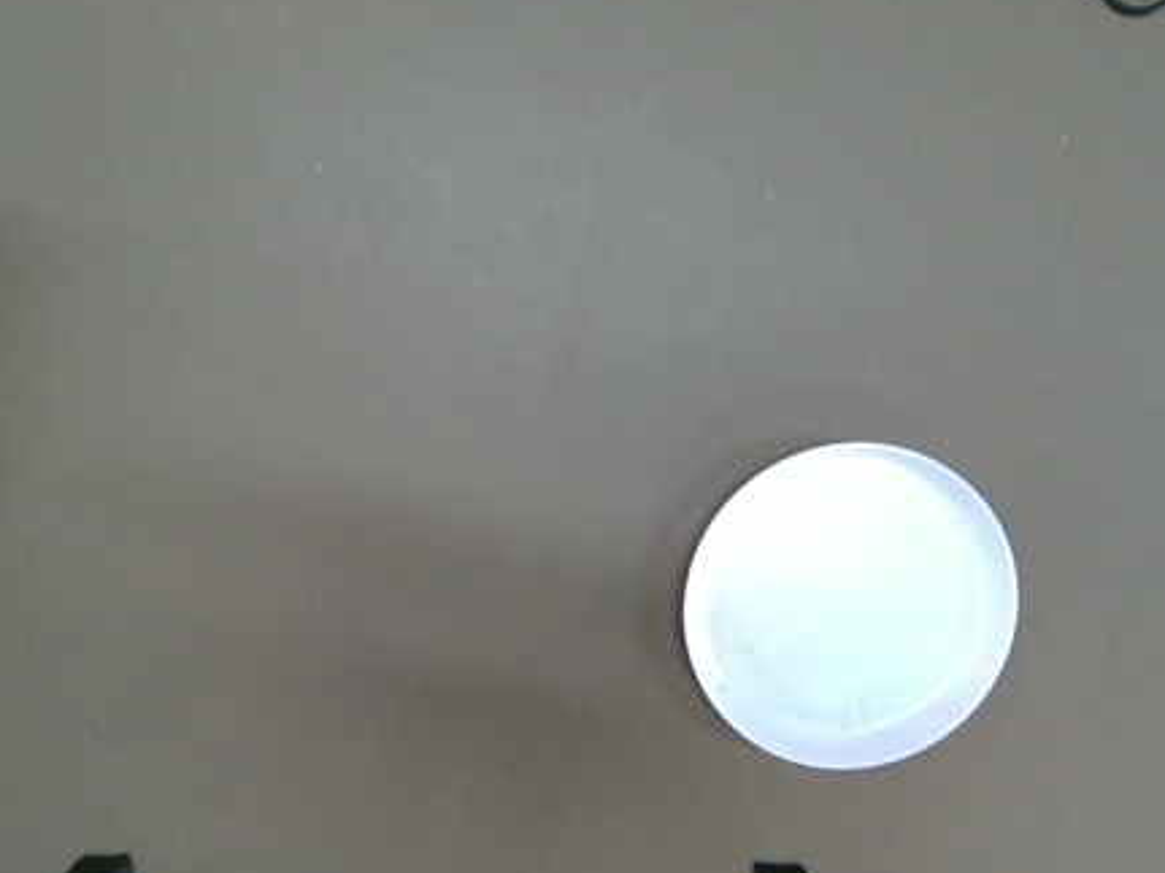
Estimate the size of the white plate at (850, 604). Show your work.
Actual size ~ 18.8 cm
Edges: (682, 606), (1017, 606)
Size in the image = 1017 - 682 = 335 px
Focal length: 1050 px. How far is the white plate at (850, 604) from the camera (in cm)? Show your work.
Depth = focal length * actual size / size in the image = 1050 * 18.8 / 335 = 58.9 cm
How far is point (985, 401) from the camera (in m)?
0.579
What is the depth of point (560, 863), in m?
0.619
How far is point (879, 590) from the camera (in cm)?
59.0
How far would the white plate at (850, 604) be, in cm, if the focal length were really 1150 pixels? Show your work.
Depth = focal length * actual size / size in the image = 1150 * 18.8 / 335 = 64.5 cm
